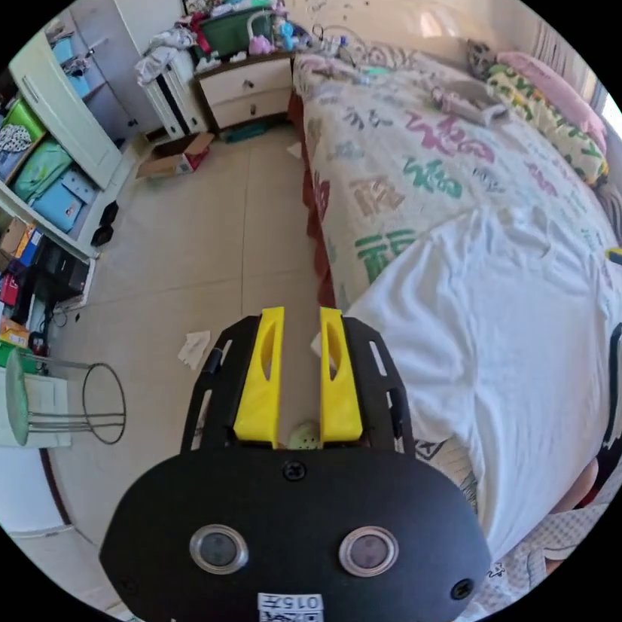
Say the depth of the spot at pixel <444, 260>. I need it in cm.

Roughly 26.5 centimeters.

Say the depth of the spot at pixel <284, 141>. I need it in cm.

Roughly 109.5 centimeters.

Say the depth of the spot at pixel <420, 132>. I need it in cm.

Roughly 37.0 centimeters.

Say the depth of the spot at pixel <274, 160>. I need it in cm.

Roughly 104.5 centimeters.

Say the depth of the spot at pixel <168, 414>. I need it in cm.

Roughly 71.4 centimeters.

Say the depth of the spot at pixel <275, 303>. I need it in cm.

Roughly 81.2 centimeters.

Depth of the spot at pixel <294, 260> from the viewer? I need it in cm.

Roughly 85.5 centimeters.

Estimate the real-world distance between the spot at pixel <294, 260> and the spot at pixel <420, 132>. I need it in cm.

Roughly 64.4 centimeters.

